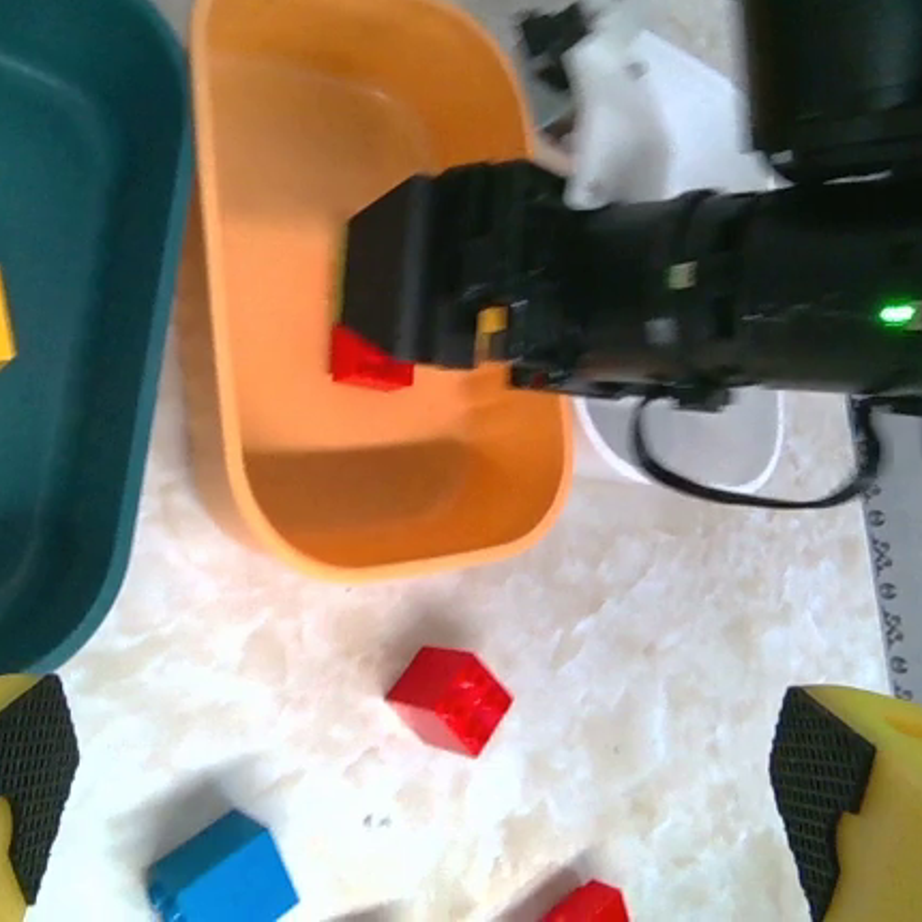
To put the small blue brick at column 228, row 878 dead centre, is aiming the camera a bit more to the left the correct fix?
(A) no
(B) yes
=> B
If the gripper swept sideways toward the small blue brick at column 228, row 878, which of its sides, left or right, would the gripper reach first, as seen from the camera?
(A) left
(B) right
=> B
